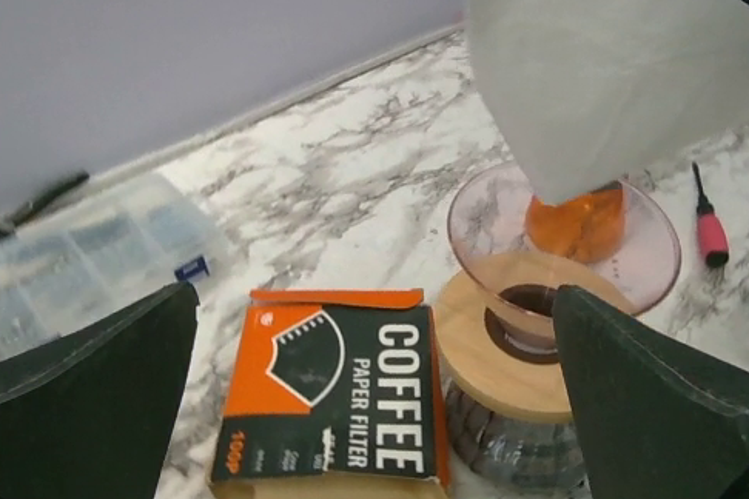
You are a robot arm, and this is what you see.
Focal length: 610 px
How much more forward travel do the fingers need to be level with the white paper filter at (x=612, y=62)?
10.3 centimetres
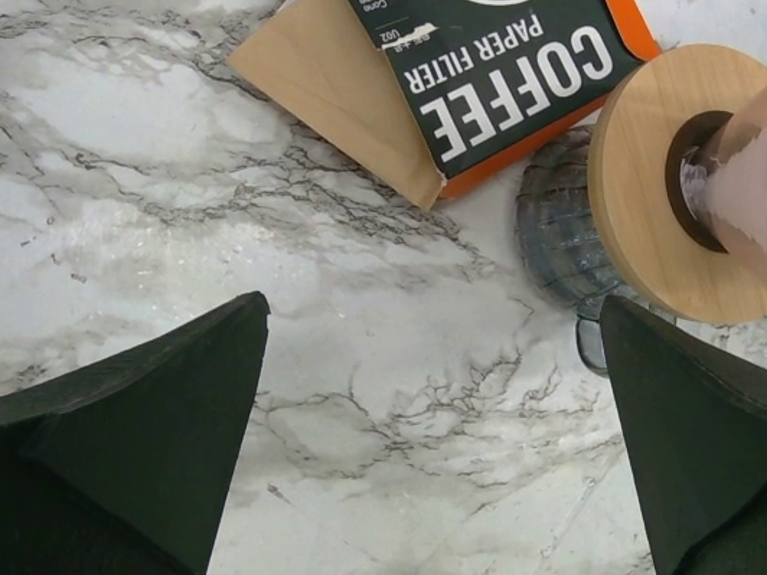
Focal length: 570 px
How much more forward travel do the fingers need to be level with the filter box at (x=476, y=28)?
16.4 centimetres
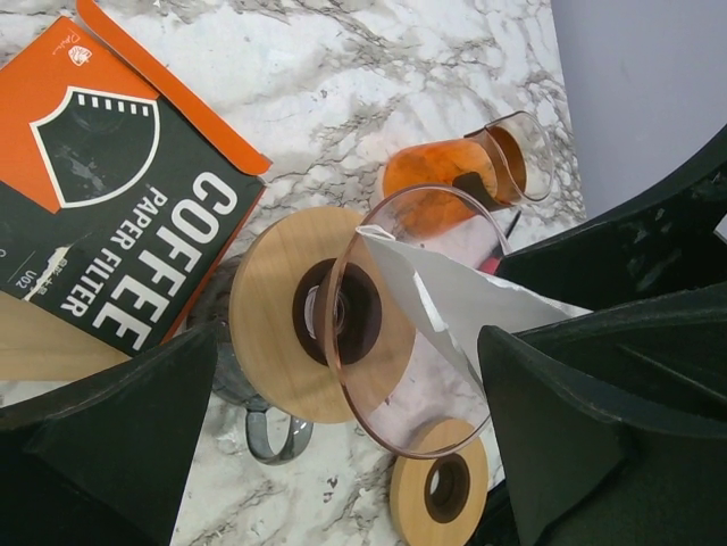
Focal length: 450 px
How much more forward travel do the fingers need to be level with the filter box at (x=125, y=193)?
10.3 centimetres
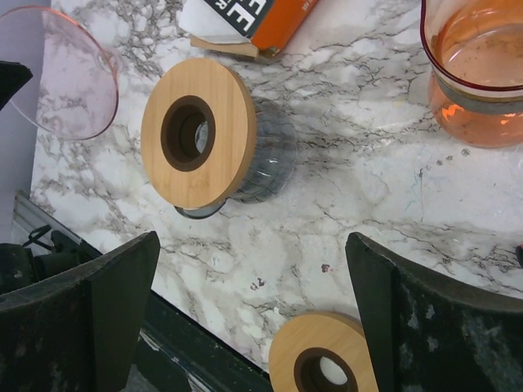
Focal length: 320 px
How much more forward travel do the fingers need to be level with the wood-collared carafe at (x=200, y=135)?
14.0 centimetres
